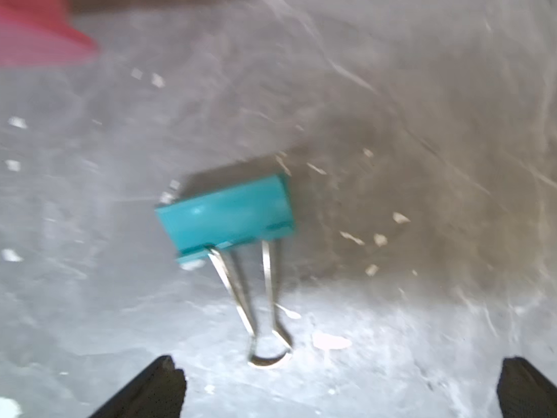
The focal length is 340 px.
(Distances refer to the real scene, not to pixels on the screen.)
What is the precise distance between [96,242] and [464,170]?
0.17 m

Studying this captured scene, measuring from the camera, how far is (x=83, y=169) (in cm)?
16.9

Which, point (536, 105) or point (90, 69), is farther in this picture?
point (90, 69)

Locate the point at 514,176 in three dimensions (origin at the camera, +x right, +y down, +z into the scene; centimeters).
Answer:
(10.7, -1.3, 13.9)

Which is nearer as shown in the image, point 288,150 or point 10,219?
point 288,150

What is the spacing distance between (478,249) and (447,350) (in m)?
0.05

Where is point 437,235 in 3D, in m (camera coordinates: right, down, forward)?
(0.073, 0.011, 0.147)

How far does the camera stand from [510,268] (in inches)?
5.63

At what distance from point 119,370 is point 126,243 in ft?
0.18

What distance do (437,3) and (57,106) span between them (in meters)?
0.17

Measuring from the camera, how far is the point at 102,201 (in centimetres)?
16.9

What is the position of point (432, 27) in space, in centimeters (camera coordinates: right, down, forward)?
(6.9, -7.6, 13.8)

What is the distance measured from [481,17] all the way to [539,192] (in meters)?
0.08

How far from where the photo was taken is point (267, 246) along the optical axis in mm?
159

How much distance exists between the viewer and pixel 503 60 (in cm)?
13.5

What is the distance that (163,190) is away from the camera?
0.16 meters

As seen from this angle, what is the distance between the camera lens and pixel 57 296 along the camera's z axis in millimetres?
176

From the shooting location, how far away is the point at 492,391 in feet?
0.49

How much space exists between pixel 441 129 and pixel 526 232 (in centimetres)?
5.9

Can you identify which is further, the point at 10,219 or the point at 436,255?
the point at 10,219

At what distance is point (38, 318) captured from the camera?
0.586 feet
